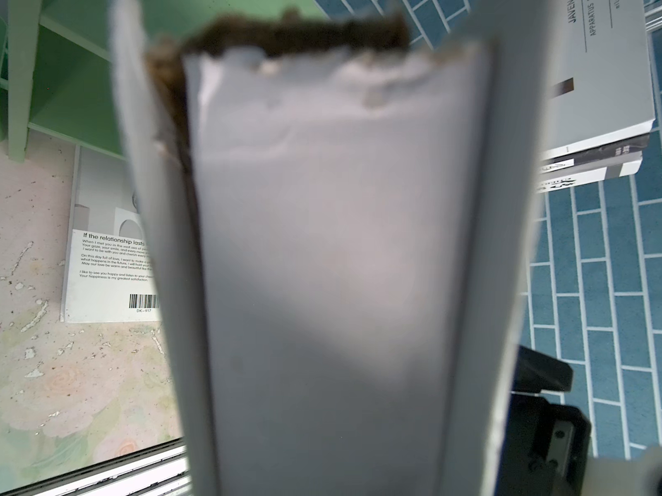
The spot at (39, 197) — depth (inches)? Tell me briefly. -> Estimated at 13.4 in.
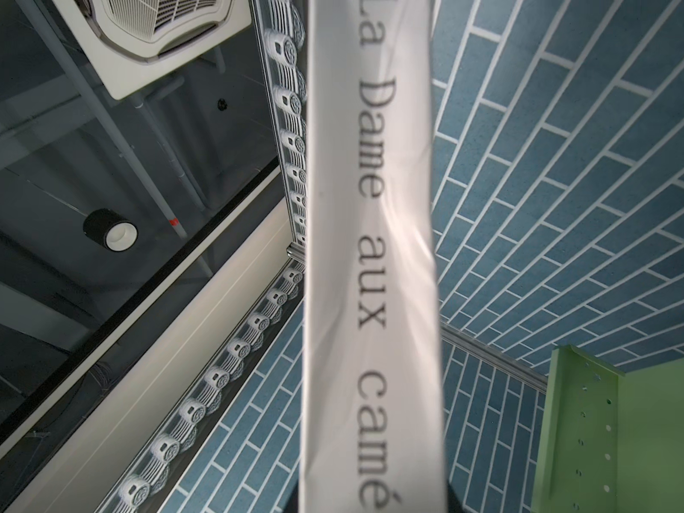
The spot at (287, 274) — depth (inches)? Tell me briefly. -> Estimated at 35.0 in.
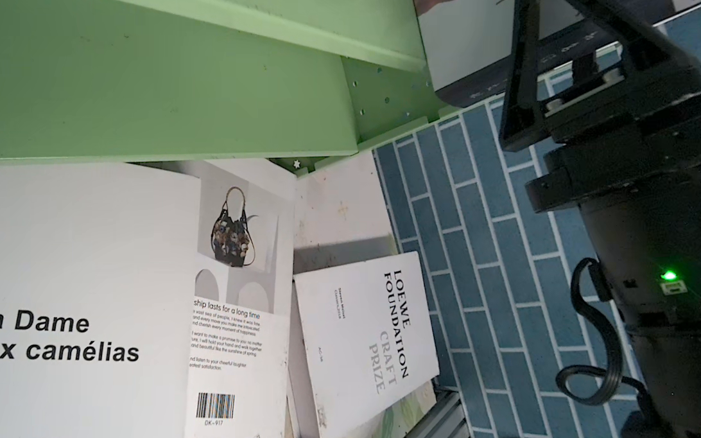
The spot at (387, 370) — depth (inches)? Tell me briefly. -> Estimated at 22.6 in.
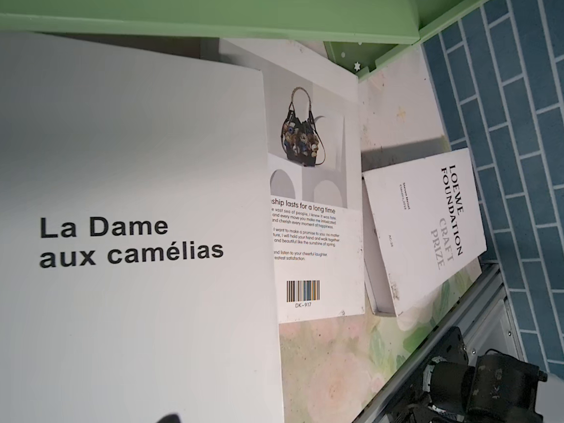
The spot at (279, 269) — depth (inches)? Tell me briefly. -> Estimated at 12.0 in.
